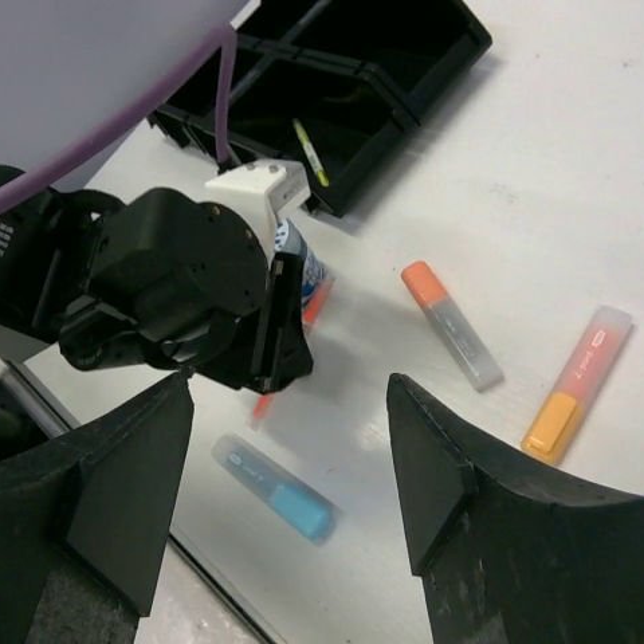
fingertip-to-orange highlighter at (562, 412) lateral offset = right 0.168 m
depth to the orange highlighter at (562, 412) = 0.335 m
